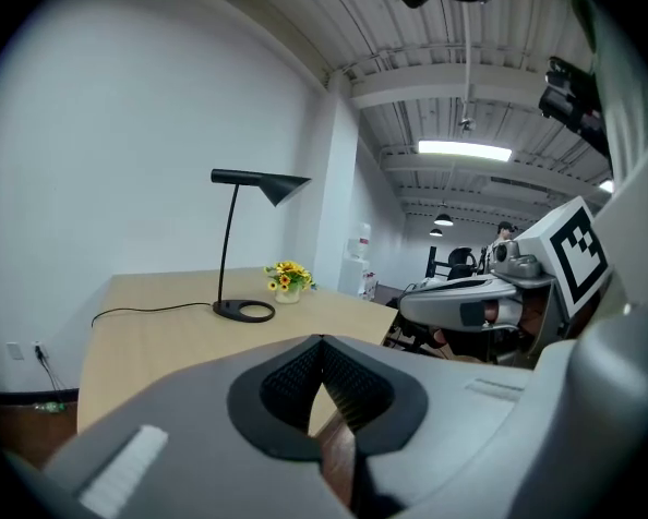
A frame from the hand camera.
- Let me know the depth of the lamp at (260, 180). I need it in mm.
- ~436mm
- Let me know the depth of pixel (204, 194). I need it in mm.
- ~762mm
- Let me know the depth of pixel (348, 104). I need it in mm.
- ~1349mm
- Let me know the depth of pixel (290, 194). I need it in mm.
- ~460mm
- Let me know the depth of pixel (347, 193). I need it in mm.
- ~1620mm
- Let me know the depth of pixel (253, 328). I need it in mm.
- ~427mm
